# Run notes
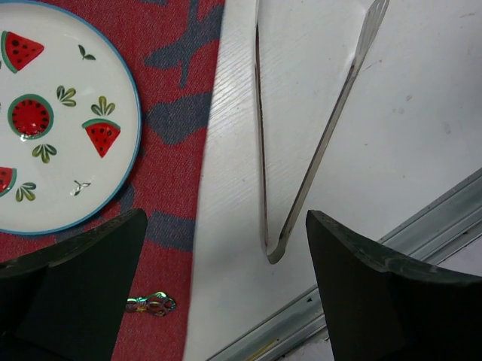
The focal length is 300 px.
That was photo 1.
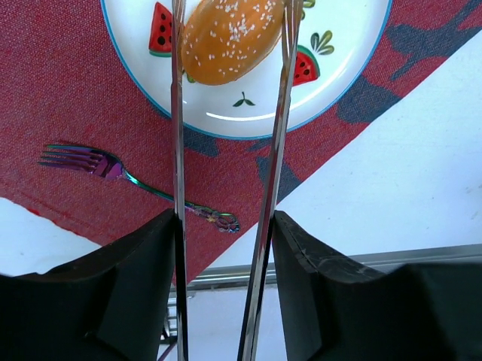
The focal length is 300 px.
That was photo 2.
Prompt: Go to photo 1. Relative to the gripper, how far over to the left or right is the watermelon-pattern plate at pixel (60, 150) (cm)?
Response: Best guess: 16.0 centimeters to the left.

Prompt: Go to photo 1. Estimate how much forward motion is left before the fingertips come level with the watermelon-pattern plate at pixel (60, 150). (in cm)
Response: 11.5 centimeters ahead.

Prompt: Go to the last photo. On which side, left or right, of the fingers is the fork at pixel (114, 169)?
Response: From what I can see, left.

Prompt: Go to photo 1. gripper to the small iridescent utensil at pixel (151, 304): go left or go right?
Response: left

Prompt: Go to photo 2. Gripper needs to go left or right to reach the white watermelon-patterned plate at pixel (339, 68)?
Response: That's right.

